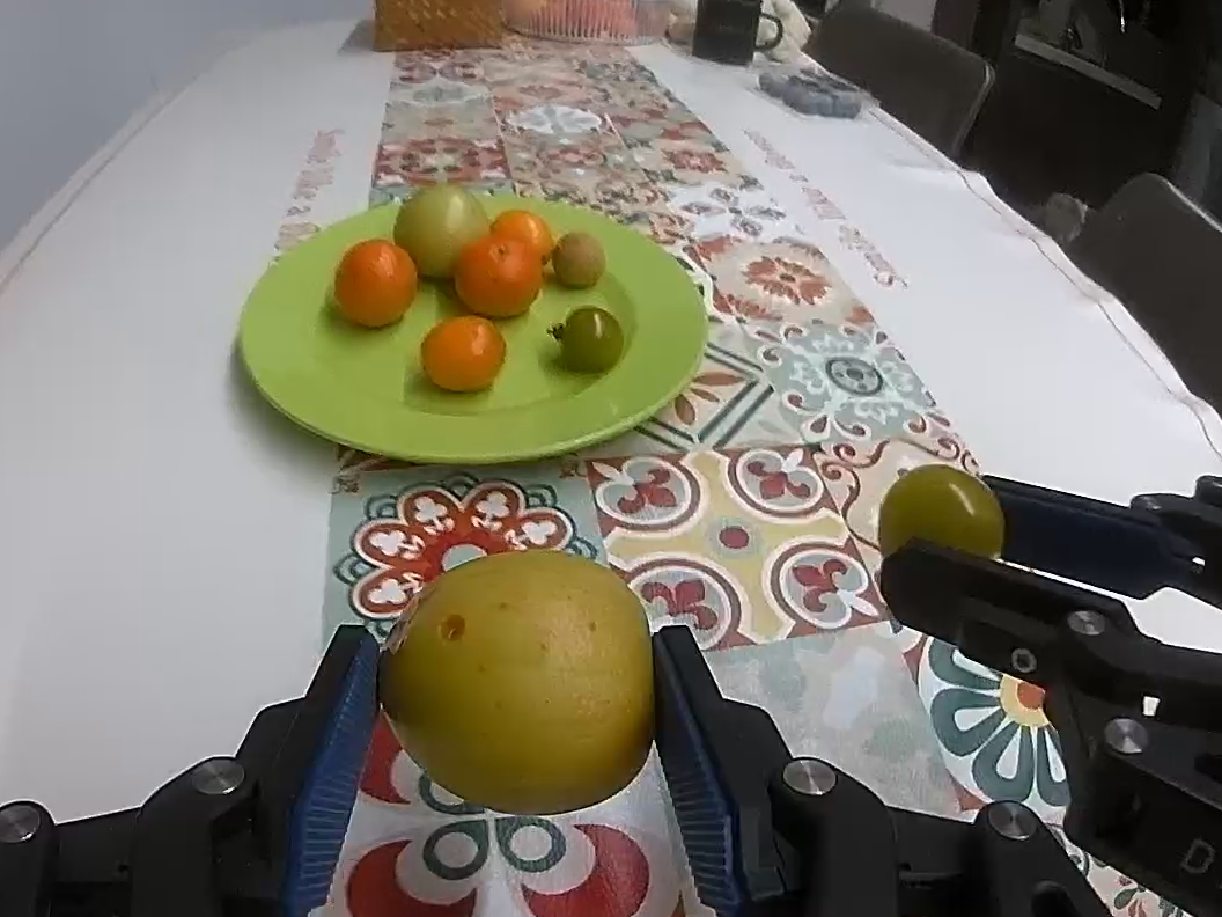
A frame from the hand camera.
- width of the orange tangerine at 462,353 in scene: 34 millimetres
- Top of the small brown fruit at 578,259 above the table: 31 millimetres
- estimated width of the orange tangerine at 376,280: 39 millimetres
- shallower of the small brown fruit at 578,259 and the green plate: the green plate
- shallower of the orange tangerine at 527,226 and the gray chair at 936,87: the orange tangerine
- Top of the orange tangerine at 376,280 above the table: 43 millimetres
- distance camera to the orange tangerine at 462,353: 290 millimetres
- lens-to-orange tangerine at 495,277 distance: 324 millimetres
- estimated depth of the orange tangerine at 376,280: 316 millimetres
